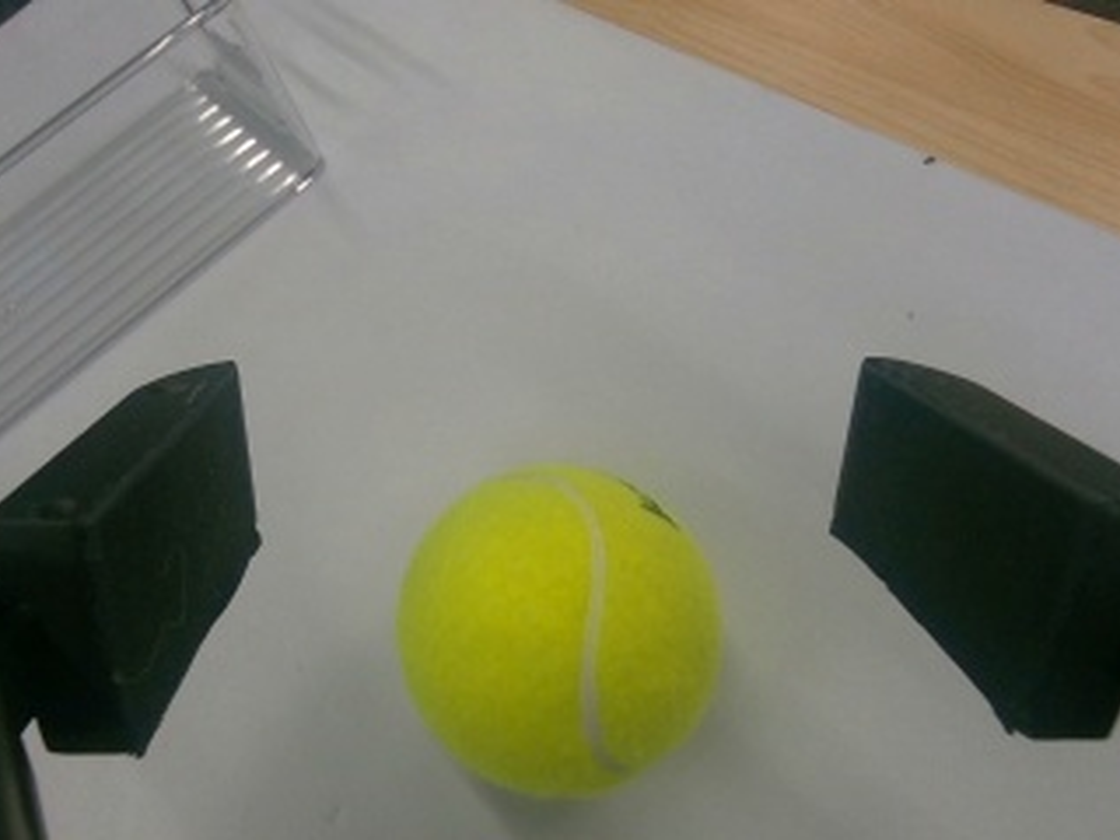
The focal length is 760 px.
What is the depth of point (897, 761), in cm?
16.6
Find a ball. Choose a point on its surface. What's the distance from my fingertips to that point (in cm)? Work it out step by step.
Where the fingertips would meet: pixel (552, 463), depth: about 11.2 cm
Ball: pixel (558, 631), depth: about 13.3 cm
Ahead = object depth - fingertip depth = 13.3 - 11.2 = 2.1 cm
Right of the fingertips: about 0.3 cm
Down from the fingertips: about 3.1 cm
Total distance = sqrt(ahead^2 + right^2 + down^2) = sqrt(2.1^2 + 0.3^2 + 3.1^2) = 3.8 cm
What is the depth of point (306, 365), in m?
0.249
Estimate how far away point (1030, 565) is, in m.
0.071
